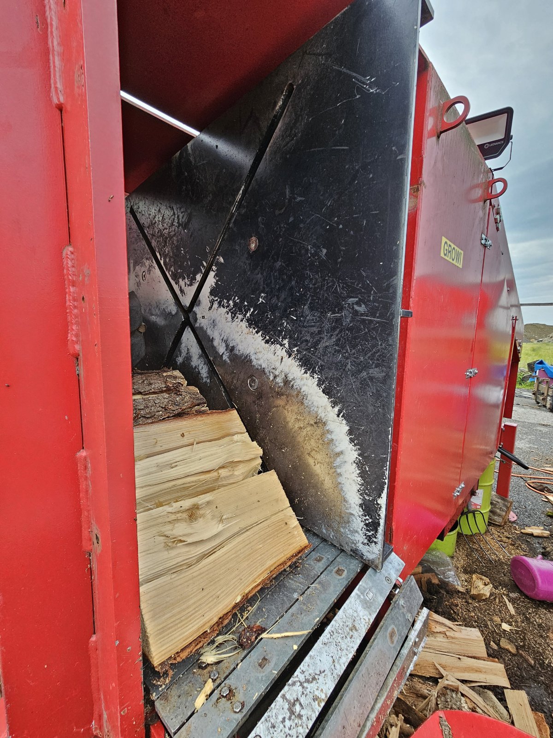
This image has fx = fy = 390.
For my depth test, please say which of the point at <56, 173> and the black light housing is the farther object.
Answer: The black light housing
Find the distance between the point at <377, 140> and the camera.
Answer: About 1.070 m
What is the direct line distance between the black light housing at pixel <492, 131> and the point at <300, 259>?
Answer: About 1.157 m
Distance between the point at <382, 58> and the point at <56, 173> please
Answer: About 0.917 m
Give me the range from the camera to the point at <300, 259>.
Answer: About 1.264 m
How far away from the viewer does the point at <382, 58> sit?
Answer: About 1.049 m
